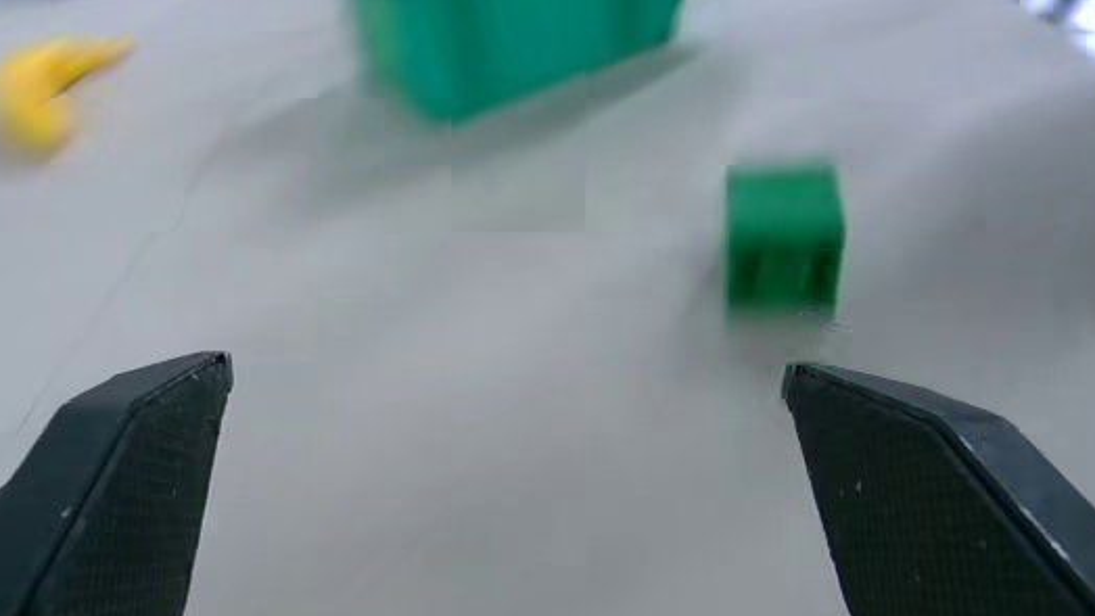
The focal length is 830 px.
camera-to-block distance (mm) = 240
true width of the block (mm) = 32
